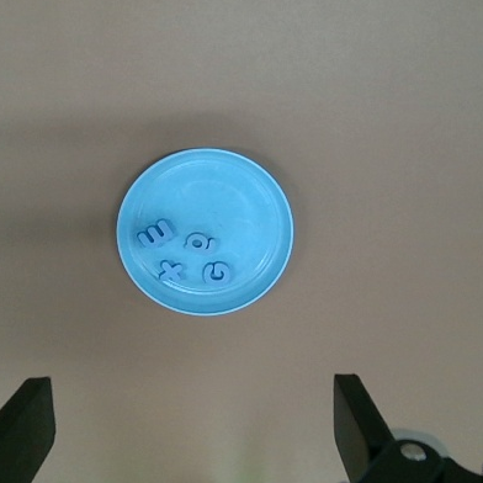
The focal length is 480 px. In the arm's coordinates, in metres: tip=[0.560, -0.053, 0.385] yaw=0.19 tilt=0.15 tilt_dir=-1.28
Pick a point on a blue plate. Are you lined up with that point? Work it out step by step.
Blue plate: pixel (211, 190)
Spot straight below the gripper: (205, 172)
Offset right in the image: about 0.006 m
Offset up in the image: about -0.022 m
Image right, in the arm's axes = (cos(yaw), sin(yaw)) = (cos(0.19), sin(0.19)) = (0.982, 0.189)
Image up, in the arm's axes = (-sin(yaw), cos(yaw)) = (-0.189, 0.982)
Move = offset right * image right + offset up * image up = 0.006 * (0.982, 0.189) + (-0.022) * (-0.189, 0.982) = (0.010, -0.020) m
Target = tip + move = (0.560, -0.053) + (0.010, -0.020) = (0.570, -0.073) m
Length of the move = sqrt(0.010^2 + (-0.020)^2) = 0.022 m
Lined up (within 0.02 m)? 0.022 >= 0.02, so no
